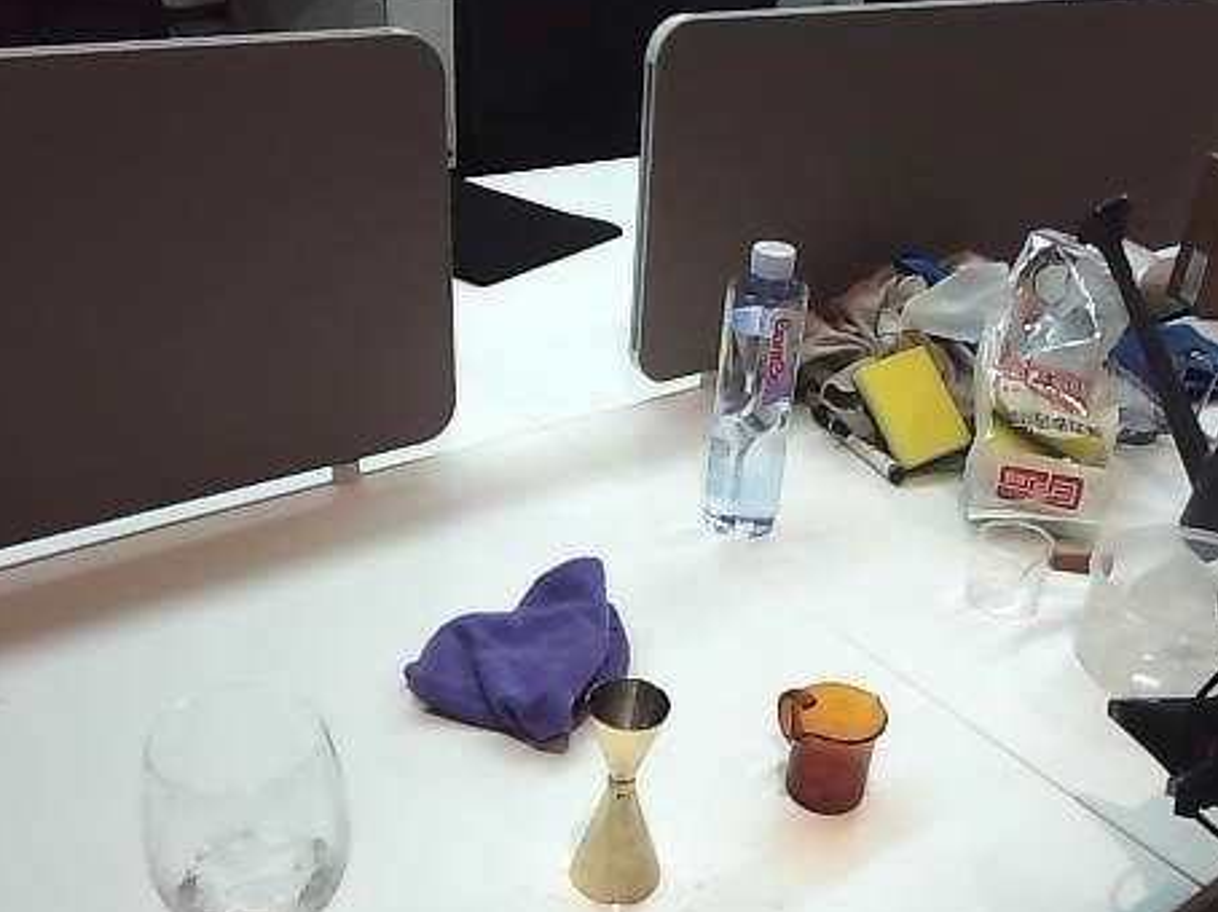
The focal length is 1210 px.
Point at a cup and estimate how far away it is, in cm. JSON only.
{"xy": [827, 720], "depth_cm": 74.8}
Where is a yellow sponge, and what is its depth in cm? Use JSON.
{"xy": [910, 406], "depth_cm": 111.7}
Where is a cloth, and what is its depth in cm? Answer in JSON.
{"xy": [519, 669], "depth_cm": 79.1}
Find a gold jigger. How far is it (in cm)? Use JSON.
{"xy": [613, 870], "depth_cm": 67.4}
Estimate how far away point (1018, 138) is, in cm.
131.4
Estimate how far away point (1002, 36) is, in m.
1.23
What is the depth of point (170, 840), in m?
0.46
